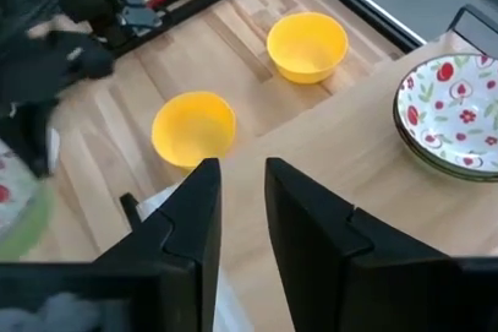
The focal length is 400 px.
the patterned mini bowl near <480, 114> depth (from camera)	0.35 meters.
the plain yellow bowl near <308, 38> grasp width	0.12 meters.
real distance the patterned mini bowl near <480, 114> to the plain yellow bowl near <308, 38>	0.32 meters.
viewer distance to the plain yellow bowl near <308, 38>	0.64 meters.
